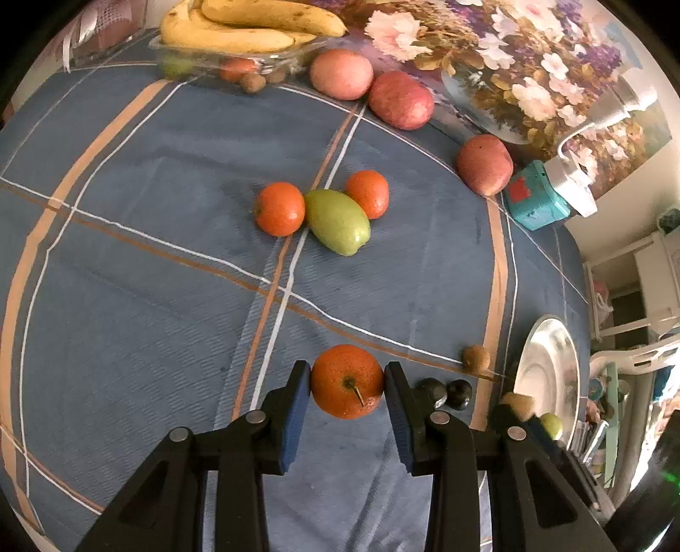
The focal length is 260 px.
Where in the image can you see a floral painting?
(509, 55)

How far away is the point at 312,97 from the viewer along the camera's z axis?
8.82 inches

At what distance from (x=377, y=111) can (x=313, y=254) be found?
205 mm

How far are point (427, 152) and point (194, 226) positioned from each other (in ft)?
0.87

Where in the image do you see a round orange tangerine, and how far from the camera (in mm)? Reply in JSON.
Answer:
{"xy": [346, 380], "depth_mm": 110}

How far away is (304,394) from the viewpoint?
0.334ft

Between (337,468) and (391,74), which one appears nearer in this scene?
(337,468)

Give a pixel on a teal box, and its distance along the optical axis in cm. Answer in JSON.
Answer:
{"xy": [536, 196], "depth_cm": 27.2}

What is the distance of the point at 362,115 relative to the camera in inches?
9.57

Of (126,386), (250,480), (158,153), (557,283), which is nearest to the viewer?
(250,480)

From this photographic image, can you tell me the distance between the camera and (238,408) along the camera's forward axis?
0.465 ft

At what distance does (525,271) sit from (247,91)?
395 millimetres

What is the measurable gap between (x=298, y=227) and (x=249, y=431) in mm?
133

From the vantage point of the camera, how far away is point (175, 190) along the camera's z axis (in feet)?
0.50

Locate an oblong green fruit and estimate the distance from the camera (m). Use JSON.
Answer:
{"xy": [338, 220], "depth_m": 0.165}

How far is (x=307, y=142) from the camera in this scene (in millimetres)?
204

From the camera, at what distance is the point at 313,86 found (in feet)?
0.76

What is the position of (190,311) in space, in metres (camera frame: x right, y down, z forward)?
(-0.096, 0.008, 0.143)

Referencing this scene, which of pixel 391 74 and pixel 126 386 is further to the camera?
pixel 391 74

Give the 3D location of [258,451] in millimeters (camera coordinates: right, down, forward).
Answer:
(-25, 45, 64)

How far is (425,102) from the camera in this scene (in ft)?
0.73

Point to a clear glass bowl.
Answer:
(272, 57)
